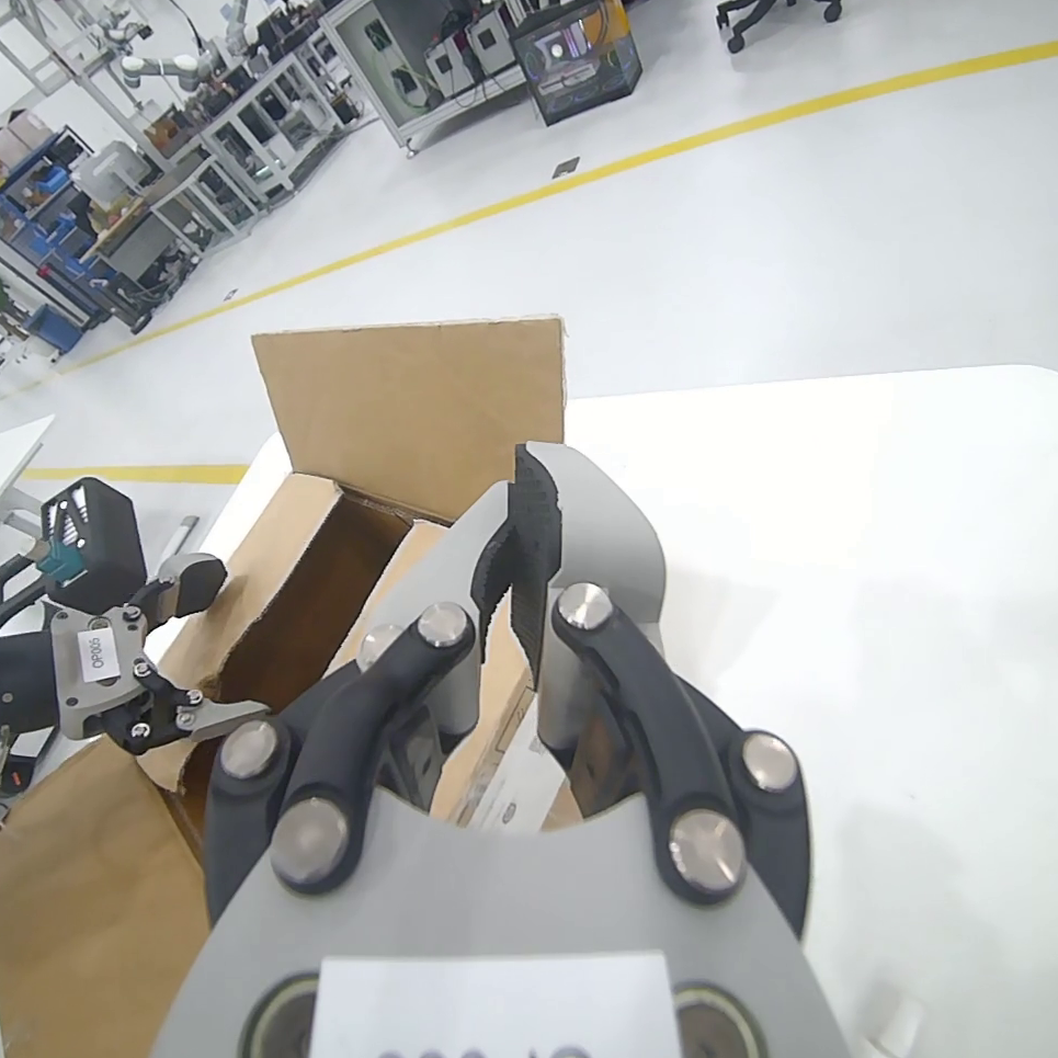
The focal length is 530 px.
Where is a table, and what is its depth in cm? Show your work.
Position in the image: (882, 584)
Edges: (843, 378), (895, 986)
Size in the image = sqrt((895 - 843)^2 + (986 - 378)^2) = 610 px
Actual size ≈ 39.3 cm
Depth = focal length * actual size / size in the image = 530 * 39.3 / 610 = 34.1 cm
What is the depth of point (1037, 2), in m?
1.462
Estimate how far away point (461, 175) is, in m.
2.815
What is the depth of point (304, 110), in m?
4.048
